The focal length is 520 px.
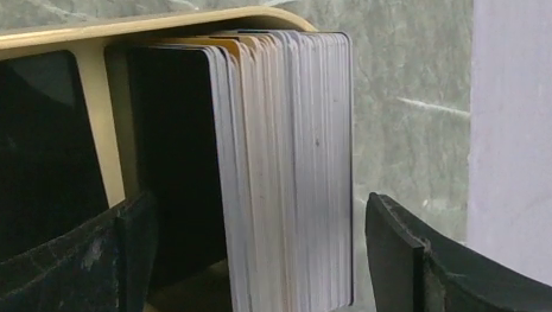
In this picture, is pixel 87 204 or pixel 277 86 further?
pixel 87 204

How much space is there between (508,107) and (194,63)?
217 mm

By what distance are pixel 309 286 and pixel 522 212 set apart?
0.195m

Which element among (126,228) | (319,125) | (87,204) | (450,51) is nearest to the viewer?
(126,228)

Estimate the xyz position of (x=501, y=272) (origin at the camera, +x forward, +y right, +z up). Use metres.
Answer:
(0.086, 0.038, -0.020)

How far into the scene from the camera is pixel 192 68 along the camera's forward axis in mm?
123

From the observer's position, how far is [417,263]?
0.301 ft

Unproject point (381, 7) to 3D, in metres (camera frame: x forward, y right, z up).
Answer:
(0.232, 0.048, 0.068)

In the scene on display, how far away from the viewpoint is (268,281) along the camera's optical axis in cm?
13.9

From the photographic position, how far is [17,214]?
0.149 meters

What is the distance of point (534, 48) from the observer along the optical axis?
263mm

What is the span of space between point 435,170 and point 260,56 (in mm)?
186

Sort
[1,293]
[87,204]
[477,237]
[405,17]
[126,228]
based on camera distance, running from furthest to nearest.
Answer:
[477,237], [405,17], [87,204], [126,228], [1,293]

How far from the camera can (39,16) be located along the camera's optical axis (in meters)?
0.146

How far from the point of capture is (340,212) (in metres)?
0.150

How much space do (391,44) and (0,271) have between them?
19.6 cm

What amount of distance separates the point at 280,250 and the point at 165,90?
52 mm

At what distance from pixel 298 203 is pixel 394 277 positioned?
39 mm

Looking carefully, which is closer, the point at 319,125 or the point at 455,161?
the point at 319,125

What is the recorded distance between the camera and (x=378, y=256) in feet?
0.415

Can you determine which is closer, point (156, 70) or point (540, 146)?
point (156, 70)

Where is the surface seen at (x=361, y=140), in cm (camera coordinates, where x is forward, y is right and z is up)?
(24.1, 4.0, 0.7)

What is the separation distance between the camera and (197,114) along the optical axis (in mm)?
127
